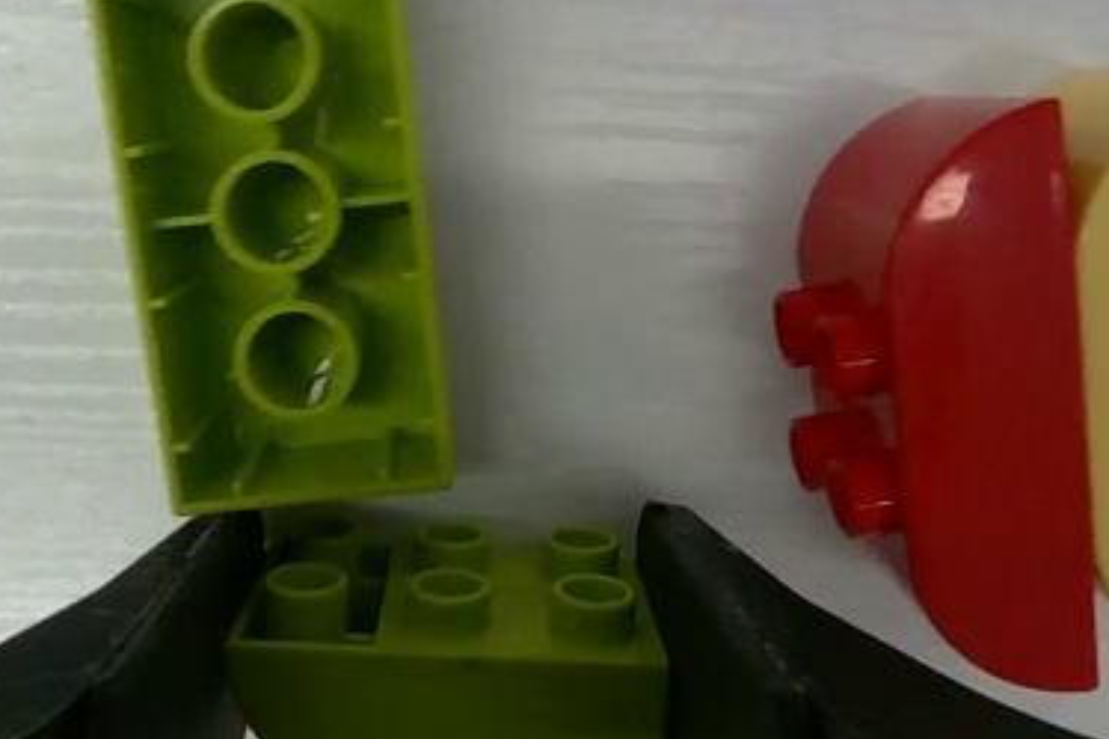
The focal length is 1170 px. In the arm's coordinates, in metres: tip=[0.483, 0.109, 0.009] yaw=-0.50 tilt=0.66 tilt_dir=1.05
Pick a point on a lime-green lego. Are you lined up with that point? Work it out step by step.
Lime-green lego: pixel (250, 13)
Where the gripper would land if lowered straight down: (447, 526)
Offset right in the image ≈ -0.020 m
Offset up in the image ≈ 0.062 m
Image right, in the arm's axes = (cos(yaw), sin(yaw)) = (cos(-0.50), sin(-0.50)) = (0.878, -0.479)
Image up, in the arm's axes = (-sin(yaw), cos(yaw)) = (0.479, 0.878)
Move = offset right * image right + offset up * image up = -0.020 * (0.878, -0.479) + 0.062 * (0.479, 0.878) = (0.012, 0.064) m
Goal = tip + move = (0.483, 0.109) + (0.012, 0.064) = (0.495, 0.173) m
Distance to move = sqrt(0.012^2 + 0.064^2) = 0.065 m
Lined up (within 0.02 m)? 0.065 >= 0.02, so no
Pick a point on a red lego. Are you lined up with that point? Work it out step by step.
Red lego: pixel (926, 316)
Where the gripper would land if lowered straight down: (447, 526)
Offset right in the image ≈ 0.047 m
Offset up in the image ≈ 0.031 m
Image right, in the arm's axes = (cos(yaw), sin(yaw)) = (cos(-0.50), sin(-0.50)) = (0.878, -0.479)
Image up, in the arm's axes = (-sin(yaw), cos(yaw)) = (0.479, 0.878)
Move = offset right * image right + offset up * image up = 0.047 * (0.878, -0.479) + 0.031 * (0.479, 0.878) = (0.056, 0.005) m
Goal = tip + move = (0.483, 0.109) + (0.056, 0.005) = (0.539, 0.114) m
Distance to move = sqrt(0.056^2 + 0.005^2) = 0.056 m
Lined up (within 0.02 m)? 0.056 >= 0.02, so no
